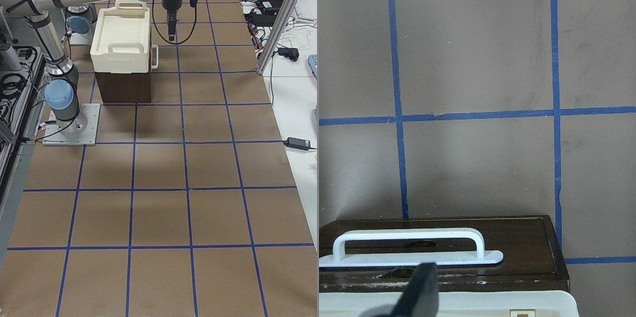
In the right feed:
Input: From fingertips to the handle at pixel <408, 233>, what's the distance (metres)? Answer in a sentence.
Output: The distance separating the handle at pixel <408, 233> from the fingertips is 0.249 m.
